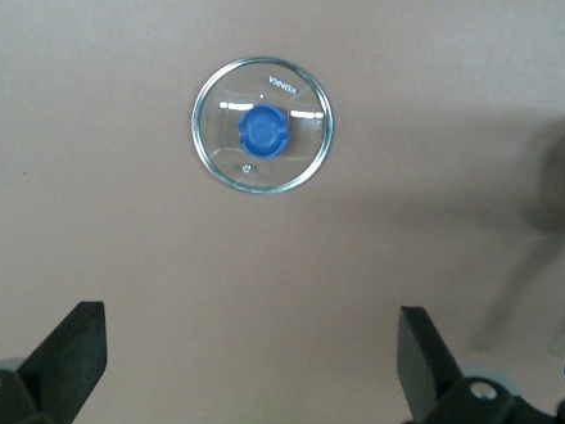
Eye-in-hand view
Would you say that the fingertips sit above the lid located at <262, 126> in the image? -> No
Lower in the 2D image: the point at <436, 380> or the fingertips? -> The point at <436, 380>
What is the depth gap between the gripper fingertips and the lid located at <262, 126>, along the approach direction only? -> About 0.410 metres
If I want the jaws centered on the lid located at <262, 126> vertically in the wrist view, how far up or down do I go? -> 0.050 metres up
